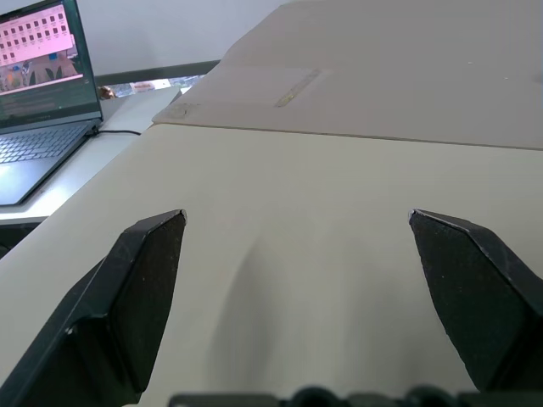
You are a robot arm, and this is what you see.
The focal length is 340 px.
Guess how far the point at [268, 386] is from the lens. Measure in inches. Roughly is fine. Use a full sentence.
In camera coordinates, the point at [268, 386] has a depth of 4 in.
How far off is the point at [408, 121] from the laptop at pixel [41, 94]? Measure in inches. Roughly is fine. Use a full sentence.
The segment joining the laptop at pixel [41, 94] and the point at [408, 121] has a length of 30 in.
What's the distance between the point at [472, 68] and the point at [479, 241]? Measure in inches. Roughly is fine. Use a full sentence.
The point at [472, 68] and the point at [479, 241] are 8 in apart.
